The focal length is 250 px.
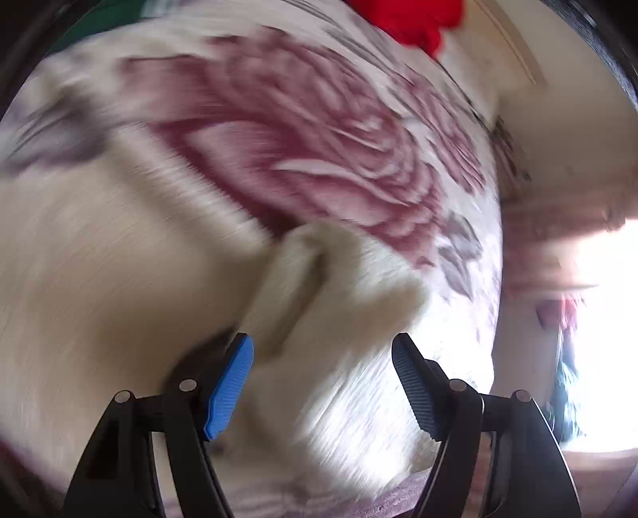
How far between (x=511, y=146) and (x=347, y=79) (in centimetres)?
157.3

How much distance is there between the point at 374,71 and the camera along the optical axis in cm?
35.4

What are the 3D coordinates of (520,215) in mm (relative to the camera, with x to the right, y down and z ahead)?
(1328, -355, 1186)

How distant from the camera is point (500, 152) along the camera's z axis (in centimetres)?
101.5

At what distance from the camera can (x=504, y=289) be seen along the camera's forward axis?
45.56 inches

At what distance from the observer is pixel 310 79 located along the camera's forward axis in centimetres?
24.5

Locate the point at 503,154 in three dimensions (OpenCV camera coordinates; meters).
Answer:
(1.100, -0.688, 1.037)

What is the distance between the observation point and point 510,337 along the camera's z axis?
1.072m

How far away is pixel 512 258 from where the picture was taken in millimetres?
1173

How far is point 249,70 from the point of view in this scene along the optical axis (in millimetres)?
192

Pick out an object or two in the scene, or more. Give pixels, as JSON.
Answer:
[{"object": "garment", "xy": [330, 302]}]

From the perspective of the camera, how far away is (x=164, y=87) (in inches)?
5.40
